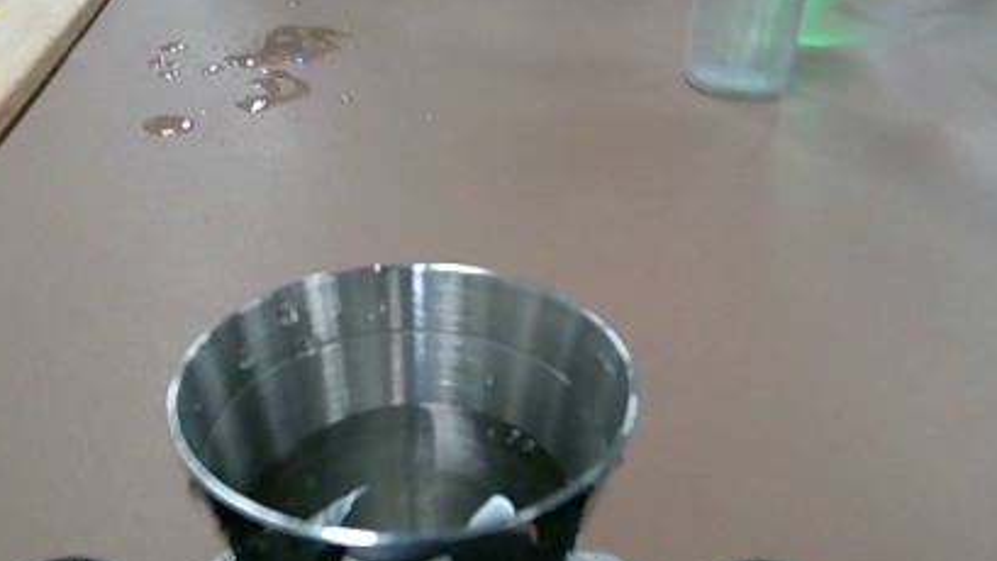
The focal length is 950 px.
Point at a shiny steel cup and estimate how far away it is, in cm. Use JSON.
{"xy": [398, 432], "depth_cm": 11.9}
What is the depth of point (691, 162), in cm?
52.5
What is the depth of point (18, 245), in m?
0.393
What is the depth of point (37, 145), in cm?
48.0
